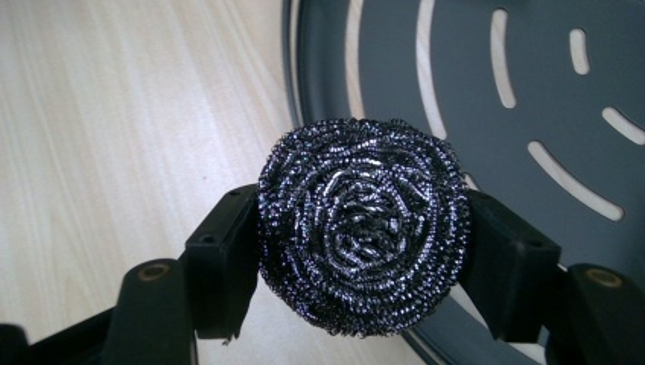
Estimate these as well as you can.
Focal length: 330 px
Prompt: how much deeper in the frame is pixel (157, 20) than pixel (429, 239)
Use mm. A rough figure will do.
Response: Pixel (157, 20) sits 143 mm further back.

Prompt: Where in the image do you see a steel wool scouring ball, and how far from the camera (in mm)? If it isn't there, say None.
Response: (362, 224), 68 mm

